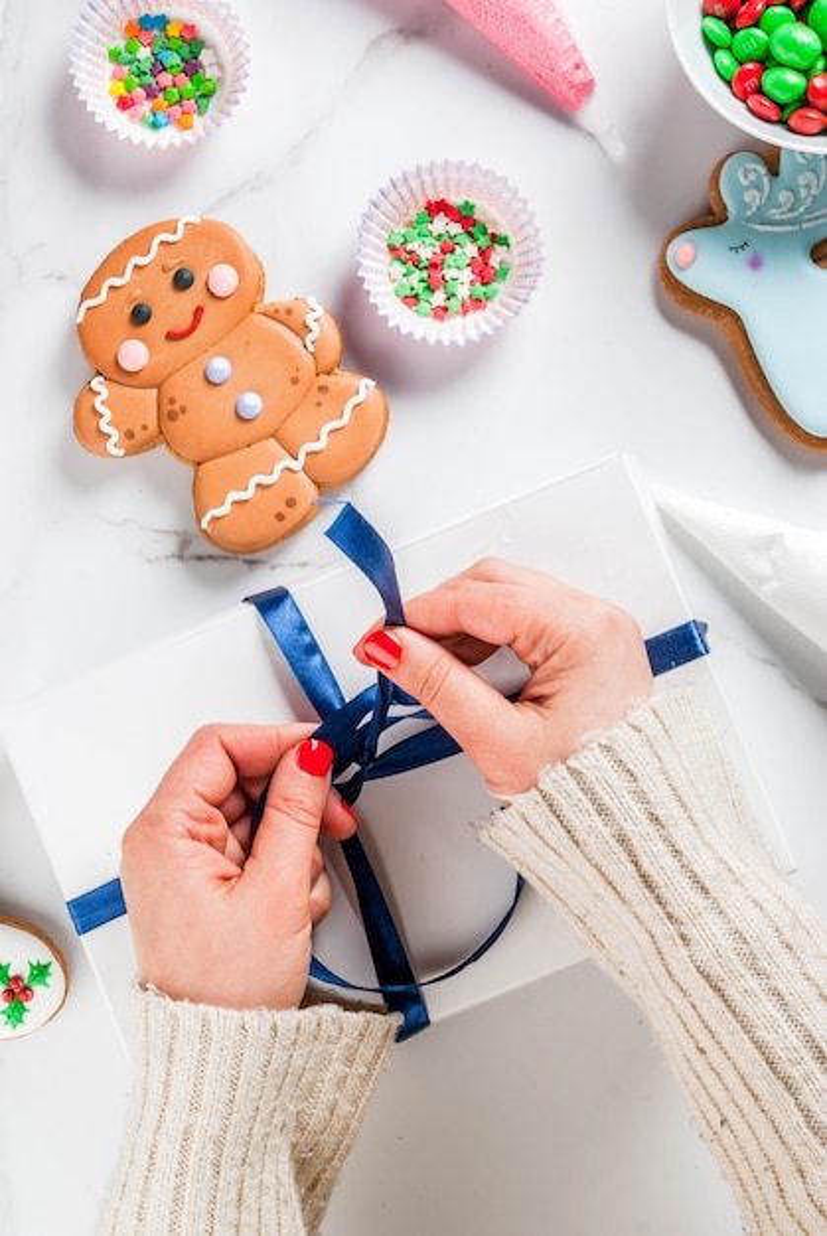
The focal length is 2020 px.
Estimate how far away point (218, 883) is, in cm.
56.5
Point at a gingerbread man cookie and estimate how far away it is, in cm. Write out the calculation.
Position in the image: (222, 382)
Opposite edges: (111, 255), (320, 492)
Size in the image = √((320 − 111)² + (492 − 255)²) = 316 px
Actual size ≈ 10.1 cm
Depth = focal length × actual size ÷ size in the image = 2020 × 10.1 ÷ 316 = 64.6 cm
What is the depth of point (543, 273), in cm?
66.1
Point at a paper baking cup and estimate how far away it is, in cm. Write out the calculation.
Position in the image: (488, 214)
Opposite edges: (372, 301), (526, 204)
Size in the image = √((526 − 372)² + (301 − 204)²) = 182 px
Actual size ≈ 5.8 cm
Depth = focal length × actual size ÷ size in the image = 2020 × 5.8 ÷ 182 = 64.4 cm
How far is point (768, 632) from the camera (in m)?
0.656
